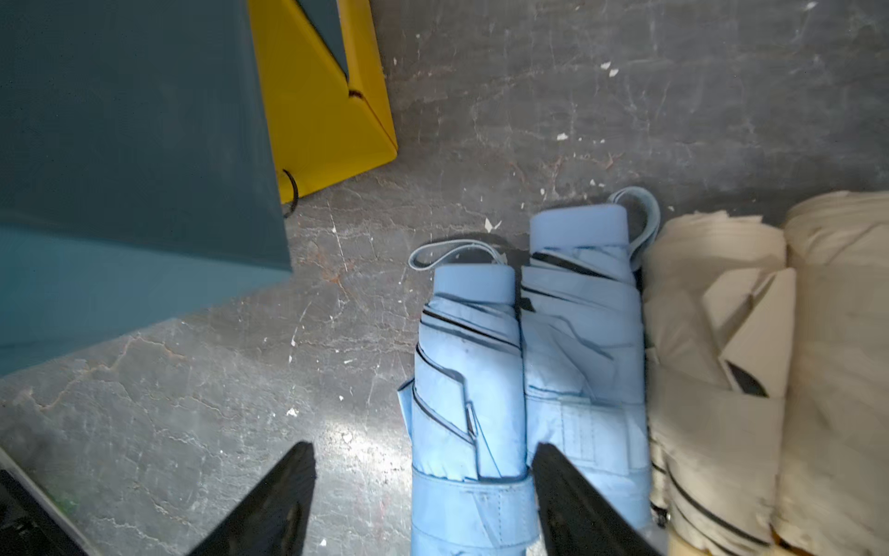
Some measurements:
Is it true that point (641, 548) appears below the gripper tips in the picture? Yes.
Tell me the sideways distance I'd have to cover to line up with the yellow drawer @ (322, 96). I'd say 2.6 in left.
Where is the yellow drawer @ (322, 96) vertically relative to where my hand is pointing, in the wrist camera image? Jog 3.7 in up.
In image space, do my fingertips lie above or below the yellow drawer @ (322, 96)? In the picture, the fingertips are below the yellow drawer @ (322, 96).
